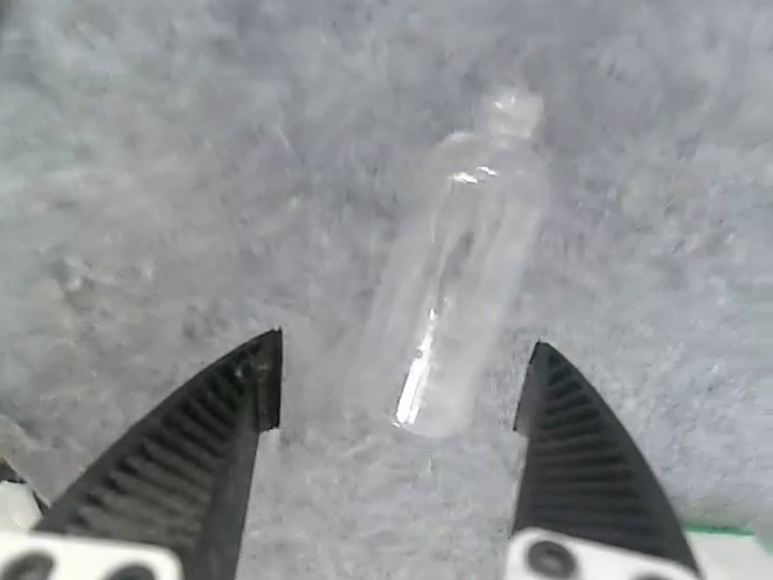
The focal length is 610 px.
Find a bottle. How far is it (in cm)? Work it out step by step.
Position in the image: (474, 216)
Edge pixels: (399, 426), (516, 90)
Size in pixels = sqrt((516 - 399)**2 + (426 - 90)**2) = 356 px
Actual size ~ 13.3 cm
Distance = focal length * actual size / size in pixels = 610 * 13.3 / 356 = 22.8 cm
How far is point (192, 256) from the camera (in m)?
0.210
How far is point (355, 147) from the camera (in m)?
0.211
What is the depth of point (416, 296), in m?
0.229
